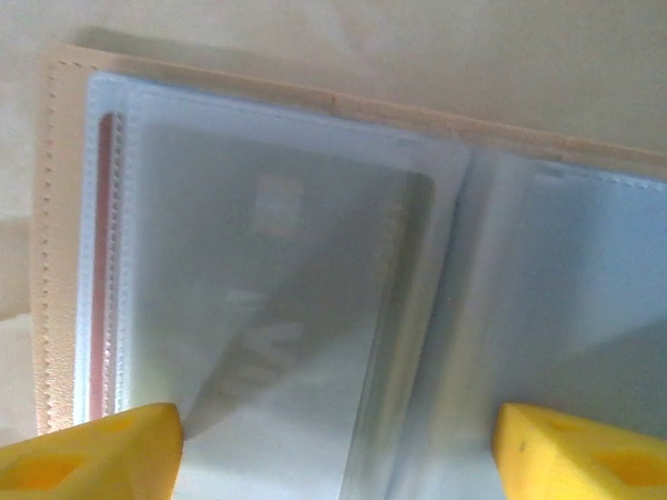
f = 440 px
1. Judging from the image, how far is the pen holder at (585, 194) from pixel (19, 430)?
not visible
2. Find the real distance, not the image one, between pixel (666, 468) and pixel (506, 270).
3.9 cm
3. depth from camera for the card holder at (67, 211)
9.9 cm
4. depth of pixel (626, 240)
7.9 cm
